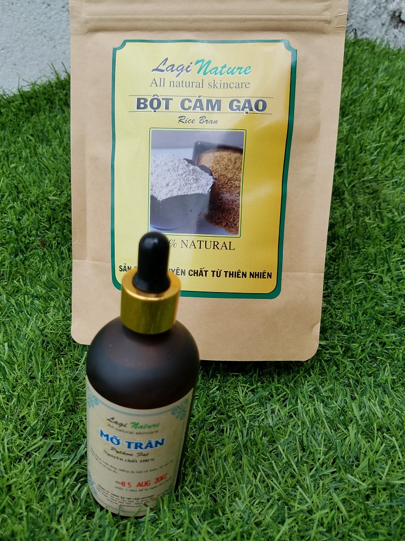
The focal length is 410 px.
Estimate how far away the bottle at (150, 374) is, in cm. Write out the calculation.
Opposite edges: (144, 235), (144, 516)
Real size ≈ 11.3 cm
Size in pixels = 516 - 235 = 281 px
Distance from the camera = focal length * real size / size in pixels = 410 * 11.3 / 281 = 16.5 cm
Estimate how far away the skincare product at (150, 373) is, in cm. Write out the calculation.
Opposite edges: (144, 234), (144, 514)
Real size ≈ 11.3 cm
Size in pixels = 514 - 234 = 280 px
Distance from the camera = focal length * real size / size in pixels = 410 * 11.3 / 280 = 16.5 cm
